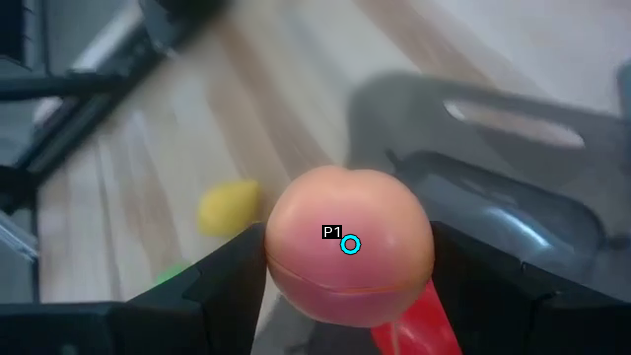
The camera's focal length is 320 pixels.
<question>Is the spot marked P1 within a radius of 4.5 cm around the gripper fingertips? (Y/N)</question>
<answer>Y</answer>
